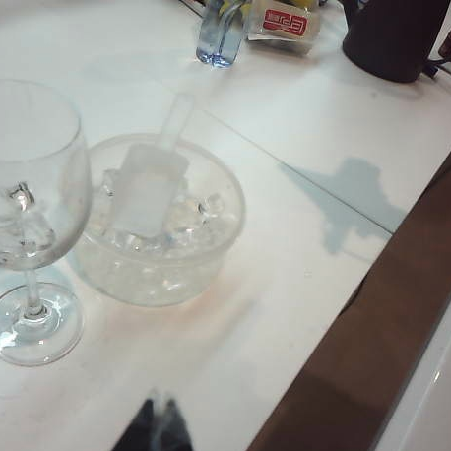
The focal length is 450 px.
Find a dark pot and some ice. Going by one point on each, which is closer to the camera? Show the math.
Dark pot: pixel (391, 34), depth ~ 73.4 cm
Ice: pixel (186, 213), depth ~ 42.3 cm
Comparison: 42.3 < 73.4
Closer: ice
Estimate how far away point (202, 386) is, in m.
0.357
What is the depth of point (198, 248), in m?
0.394
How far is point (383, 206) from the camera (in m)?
0.553
